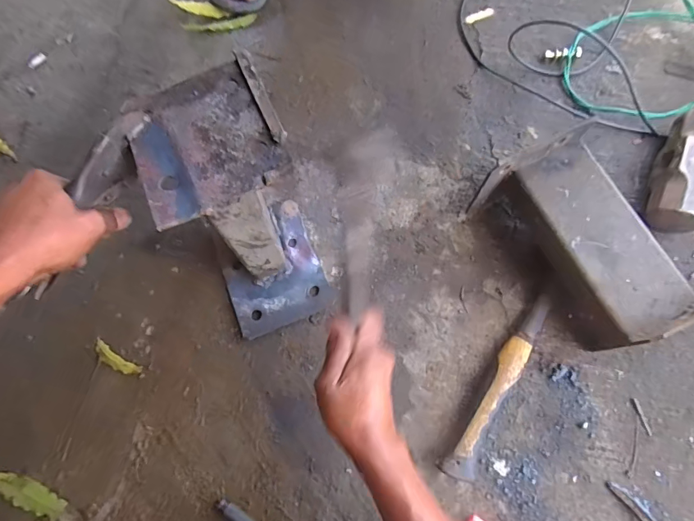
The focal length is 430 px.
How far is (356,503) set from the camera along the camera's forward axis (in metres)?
0.497

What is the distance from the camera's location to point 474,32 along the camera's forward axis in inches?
26.54

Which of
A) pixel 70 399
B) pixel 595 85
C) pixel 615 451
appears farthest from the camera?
pixel 595 85

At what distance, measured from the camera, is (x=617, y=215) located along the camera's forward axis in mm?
486

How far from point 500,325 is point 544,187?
7.00 inches

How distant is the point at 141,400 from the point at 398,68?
59.3 cm

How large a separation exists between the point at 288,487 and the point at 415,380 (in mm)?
196

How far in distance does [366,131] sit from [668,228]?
0.413 m

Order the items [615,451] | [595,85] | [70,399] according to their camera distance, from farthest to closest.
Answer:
[595,85]
[70,399]
[615,451]

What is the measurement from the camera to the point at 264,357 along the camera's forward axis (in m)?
0.555

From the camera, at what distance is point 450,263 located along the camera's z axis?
22.56 inches

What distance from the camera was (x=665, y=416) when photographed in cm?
50.1

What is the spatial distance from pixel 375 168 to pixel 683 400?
477 mm

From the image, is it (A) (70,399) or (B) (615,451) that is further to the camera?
(A) (70,399)

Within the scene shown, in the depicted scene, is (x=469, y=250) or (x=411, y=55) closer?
(x=469, y=250)

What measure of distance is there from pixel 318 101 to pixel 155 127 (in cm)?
31.7

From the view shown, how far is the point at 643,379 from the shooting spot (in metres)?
0.512

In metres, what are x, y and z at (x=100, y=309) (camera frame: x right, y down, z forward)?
(-0.331, 0.066, 0.577)

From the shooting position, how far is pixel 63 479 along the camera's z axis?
0.522m

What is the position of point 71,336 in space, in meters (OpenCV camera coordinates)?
(-0.361, 0.100, 0.563)

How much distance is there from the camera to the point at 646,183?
0.580 metres

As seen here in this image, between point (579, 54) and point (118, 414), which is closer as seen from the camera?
point (118, 414)

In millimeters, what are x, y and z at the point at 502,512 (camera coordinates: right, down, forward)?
(175, 285, 485)
